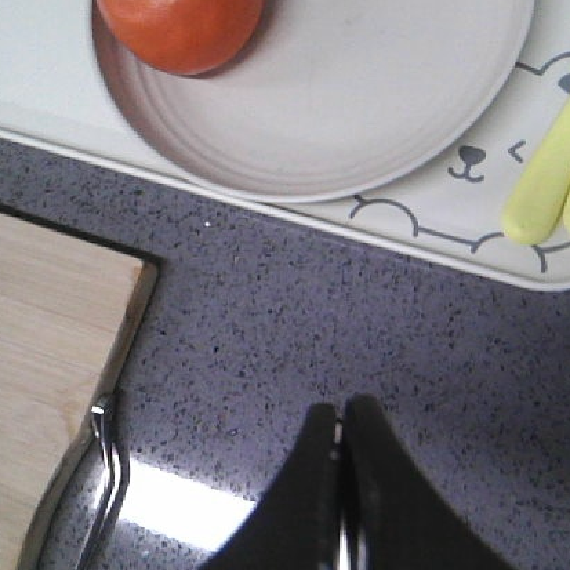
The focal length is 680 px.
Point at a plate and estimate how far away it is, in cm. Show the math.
Location: (378, 54)
Edge pixels: (104, 77), (507, 77)
Size in the image = 507 - 104 = 403 px
Actual size ≈ 17.6 cm
Distance = focal length × actual size / size in the image = 680 × 17.6 / 403 = 29.7 cm
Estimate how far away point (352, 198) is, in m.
0.30
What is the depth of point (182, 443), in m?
0.30
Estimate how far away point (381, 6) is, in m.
0.32
